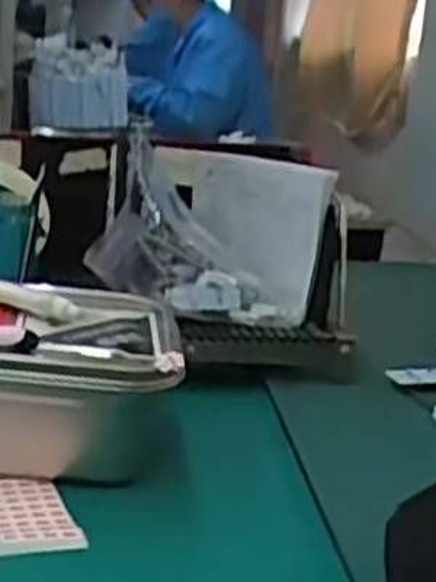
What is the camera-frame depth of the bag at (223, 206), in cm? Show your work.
Opposite edges: (83, 257), (307, 306)
Physical span parallel to the image plane: about 21.2 cm
Span in the image = sqrt((307 - 83)^2 + (306 - 257)^2) = 229 px
Focal length: about 1000 px
Distance from the camera = focal length * physical span / span in the image = 1000 * 21.2 / 229 = 92.6 cm
